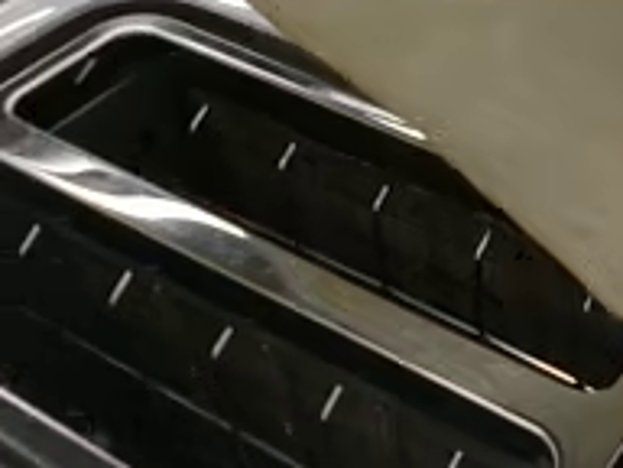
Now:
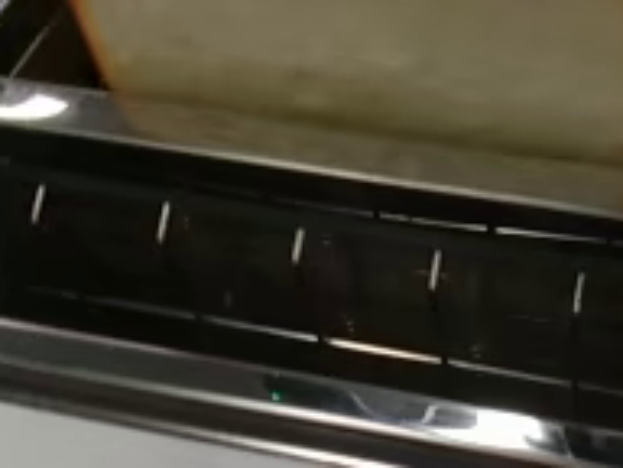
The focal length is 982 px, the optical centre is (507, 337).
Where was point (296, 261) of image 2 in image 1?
[216, 357]
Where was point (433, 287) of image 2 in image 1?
[323, 418]
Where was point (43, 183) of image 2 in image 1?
[38, 224]
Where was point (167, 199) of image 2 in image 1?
[129, 268]
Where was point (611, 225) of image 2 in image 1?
[485, 417]
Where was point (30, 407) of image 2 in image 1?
out of view
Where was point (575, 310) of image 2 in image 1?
out of view
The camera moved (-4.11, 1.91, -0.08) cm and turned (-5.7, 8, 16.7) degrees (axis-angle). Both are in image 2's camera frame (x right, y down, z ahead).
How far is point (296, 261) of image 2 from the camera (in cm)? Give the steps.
Match in image 1: (216, 357)
Lens distortion: small
Without the rotation = (216, 357) rotated by (5.7, -8, -16.7) degrees = (67, 367)
Disparity in x = 67 - 296 = -229 px
Pixels from centre = 67 - 507 = -440 px
Depth = (focal length × move right - pixels from centre × move ahead) / disparity = (982 × (-4.11) - (-440) × (-0.08)) / (-229) = (-4036.02 - 35.2) / (-229) = -4071.22 / (-229) = 17.8 cm
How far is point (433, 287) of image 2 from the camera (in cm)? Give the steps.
Match in image 1: (323, 418)
Lens distortion: small
Without the rotation = (323, 418) rotated by (5.7, -8, -16.7) degrees = (198, 394)
Disparity in x = 198 - 433 = -235 px
Pixels from centre = 198 - 507 = -309 px
Depth = (focal length × move right - pixels from centre × move ahead) / disparity = (982 × (-4.11) - (-309) × (-0.08)) / (-235) = (-4036.02 - 24.72) / (-235) = -4060.74 / (-235) = 17.3 cm
